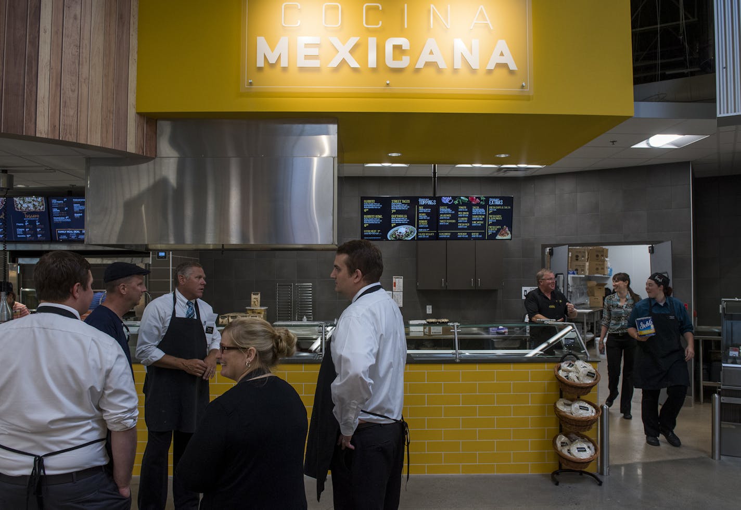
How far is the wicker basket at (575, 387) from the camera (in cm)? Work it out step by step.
Opposite edges: (554, 375), (600, 375)
Actual size ≈ 34.2 cm
Size in the image = 600 − 554 = 46 px
Focal length ≈ 560 px
Distance = focal length × actual size / size in the image = 560 × 34.2 / 46 = 416.3 cm
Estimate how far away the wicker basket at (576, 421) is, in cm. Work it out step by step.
Opposite edges: (554, 411), (600, 411)
Actual size ≈ 34.4 cm
Size in the image = 600 − 554 = 46 px
Distance = focal length × actual size / size in the image = 560 × 34.4 / 46 = 418.8 cm
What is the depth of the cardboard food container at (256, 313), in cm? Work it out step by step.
Opposite edges: (245, 311), (267, 313)
Actual size ≈ 32.8 cm
Size in the image = √((267 − 245)² + (313 − 311)²) = 22 px
Distance = focal length × actual size / size in the image = 560 × 32.8 / 22 = 834.9 cm
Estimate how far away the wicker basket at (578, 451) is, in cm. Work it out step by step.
Opposite edges: (554, 449), (598, 449)
Actual size ≈ 33.5 cm
Size in the image = 598 − 554 = 44 px
Distance = focal length × actual size / size in the image = 560 × 33.5 / 44 = 426.4 cm
